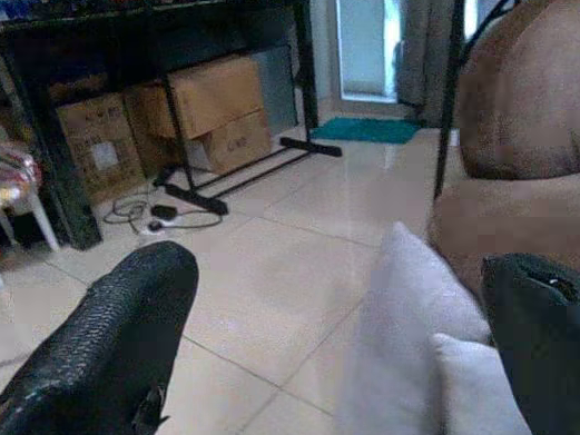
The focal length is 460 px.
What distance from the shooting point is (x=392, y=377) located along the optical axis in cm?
54.8

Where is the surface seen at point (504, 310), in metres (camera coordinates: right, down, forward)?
(0.044, 0.019, 0.090)

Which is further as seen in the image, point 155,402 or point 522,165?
point 522,165

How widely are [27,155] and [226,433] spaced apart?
1046 mm

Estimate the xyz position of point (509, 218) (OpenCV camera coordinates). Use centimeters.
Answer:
(31.5, 0.2, 63.8)

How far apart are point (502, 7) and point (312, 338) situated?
3.146 ft

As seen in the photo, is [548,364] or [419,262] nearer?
[548,364]

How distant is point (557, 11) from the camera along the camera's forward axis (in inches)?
29.48

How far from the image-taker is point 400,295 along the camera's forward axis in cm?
57.3

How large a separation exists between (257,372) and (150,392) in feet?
3.103

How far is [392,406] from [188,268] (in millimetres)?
529

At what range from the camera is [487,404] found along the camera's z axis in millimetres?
413

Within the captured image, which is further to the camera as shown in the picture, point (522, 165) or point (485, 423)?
point (522, 165)

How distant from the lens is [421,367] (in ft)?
1.662

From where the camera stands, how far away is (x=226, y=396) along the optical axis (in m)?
0.923

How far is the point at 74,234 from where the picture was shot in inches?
59.66

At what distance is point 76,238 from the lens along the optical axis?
1521 mm
